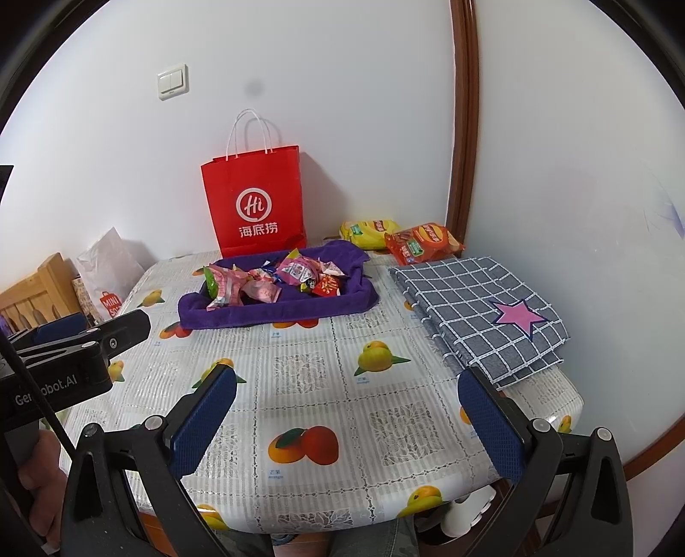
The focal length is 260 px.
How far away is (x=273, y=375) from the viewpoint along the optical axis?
1.189 feet

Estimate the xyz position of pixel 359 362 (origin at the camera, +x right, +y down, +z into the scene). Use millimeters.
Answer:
(17, 105, 382)

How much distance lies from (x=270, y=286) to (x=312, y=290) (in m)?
0.093

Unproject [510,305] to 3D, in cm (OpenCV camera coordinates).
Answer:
(31.2, 2.6, 43.7)

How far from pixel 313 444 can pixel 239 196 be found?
1.730ft

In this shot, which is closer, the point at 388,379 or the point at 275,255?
the point at 388,379

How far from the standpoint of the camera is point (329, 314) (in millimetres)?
467

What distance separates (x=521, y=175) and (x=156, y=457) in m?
0.724

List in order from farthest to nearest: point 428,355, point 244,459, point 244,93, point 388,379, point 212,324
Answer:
point 244,93
point 212,324
point 428,355
point 388,379
point 244,459

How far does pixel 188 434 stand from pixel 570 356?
1.994 feet

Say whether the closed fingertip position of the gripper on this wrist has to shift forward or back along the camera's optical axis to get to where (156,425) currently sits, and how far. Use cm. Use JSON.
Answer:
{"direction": "back", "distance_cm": 6.9}

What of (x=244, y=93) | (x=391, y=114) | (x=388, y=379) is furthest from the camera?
(x=391, y=114)

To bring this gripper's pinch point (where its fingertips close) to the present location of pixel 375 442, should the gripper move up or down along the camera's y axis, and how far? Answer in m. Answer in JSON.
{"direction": "down", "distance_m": 0.142}

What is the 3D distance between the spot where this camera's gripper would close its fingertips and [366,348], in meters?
0.283

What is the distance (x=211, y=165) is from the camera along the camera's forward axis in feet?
1.598

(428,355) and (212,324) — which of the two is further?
(212,324)

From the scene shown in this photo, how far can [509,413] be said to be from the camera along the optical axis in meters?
0.071

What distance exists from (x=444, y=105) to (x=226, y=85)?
1.976 feet

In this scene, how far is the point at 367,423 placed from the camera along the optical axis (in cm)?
29.7

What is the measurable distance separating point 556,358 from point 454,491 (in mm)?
295

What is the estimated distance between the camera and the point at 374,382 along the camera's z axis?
1.144 ft

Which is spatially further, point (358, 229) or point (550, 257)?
point (358, 229)

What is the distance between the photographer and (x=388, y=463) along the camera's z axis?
0.251m

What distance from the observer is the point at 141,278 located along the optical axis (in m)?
0.615

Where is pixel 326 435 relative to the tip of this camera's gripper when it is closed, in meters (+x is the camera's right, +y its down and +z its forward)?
(-0.027, 0.137, 0.155)

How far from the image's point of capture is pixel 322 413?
1.017 ft

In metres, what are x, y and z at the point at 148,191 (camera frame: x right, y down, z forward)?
(-0.583, -0.293, 0.566)
